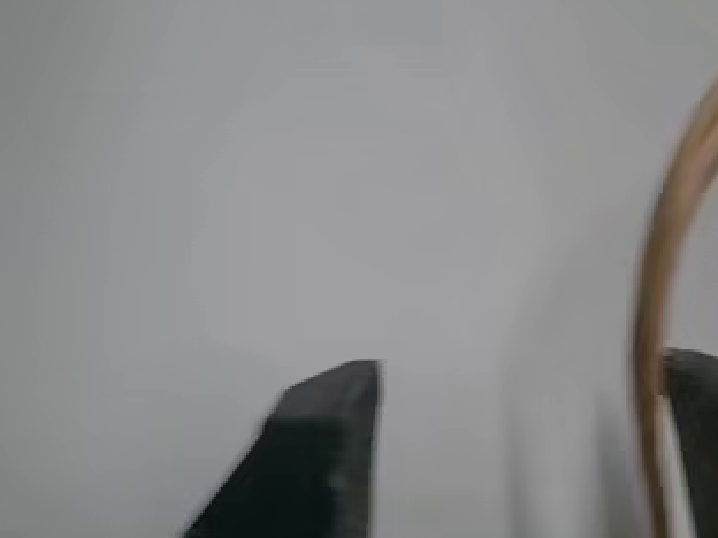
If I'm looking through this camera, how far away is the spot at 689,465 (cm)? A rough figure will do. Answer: Maybe 9 cm.
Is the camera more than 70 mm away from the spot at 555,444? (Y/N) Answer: Y
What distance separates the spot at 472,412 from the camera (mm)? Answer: The spot at 472,412 sits about 123 mm away.
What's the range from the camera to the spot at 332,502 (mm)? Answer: Roughly 70 mm from the viewpoint.
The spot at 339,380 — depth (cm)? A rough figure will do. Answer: Close to 9 cm.
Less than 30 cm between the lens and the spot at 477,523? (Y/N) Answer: Y
